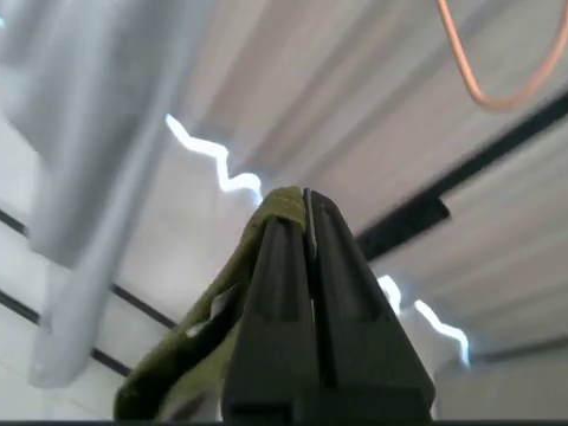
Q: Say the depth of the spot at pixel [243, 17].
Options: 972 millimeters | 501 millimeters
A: 972 millimeters
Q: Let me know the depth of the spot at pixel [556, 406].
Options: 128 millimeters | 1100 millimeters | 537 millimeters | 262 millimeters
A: 1100 millimeters
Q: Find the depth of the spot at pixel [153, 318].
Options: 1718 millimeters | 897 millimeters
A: 897 millimeters
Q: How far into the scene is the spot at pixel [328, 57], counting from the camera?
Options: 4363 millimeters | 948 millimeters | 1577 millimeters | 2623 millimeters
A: 948 millimeters
